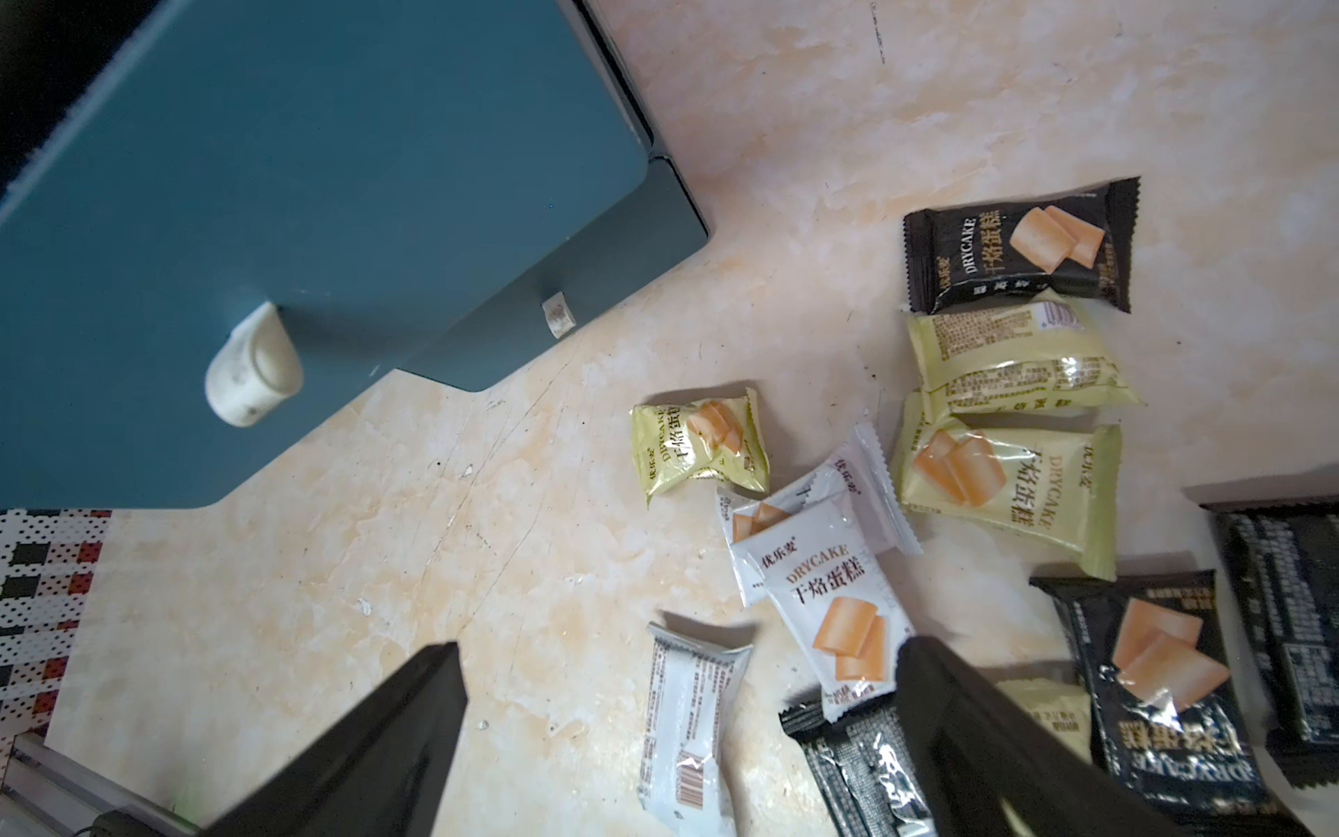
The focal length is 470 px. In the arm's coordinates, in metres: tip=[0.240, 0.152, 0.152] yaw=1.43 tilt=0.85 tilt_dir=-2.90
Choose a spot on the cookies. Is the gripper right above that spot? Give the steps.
Cookies: at (840, 607)
Spot straight below the gripper: (783, 623)
Offset right in the picture ≈ 0.024 m
Offset up in the picture ≈ 0.007 m
Picture right, in the arm's axes = (cos(yaw), sin(yaw)) = (cos(1.43), sin(1.43)) = (0.140, 0.990)
Picture up, in the arm's axes = (-sin(yaw), cos(yaw)) = (-0.990, 0.140)
Move = offset right × picture right + offset up × picture up = 0.024 × (0.140, 0.990) + 0.007 × (-0.990, 0.140) = (-0.004, 0.025) m
Target = tip + move = (0.240, 0.152) + (-0.004, 0.025) = (0.236, 0.177) m
Length of the move = √((-0.004)² + 0.025²) = 0.025 m
Lined up (within 0.02 m)? 0.025 ≥ 0.02, so no
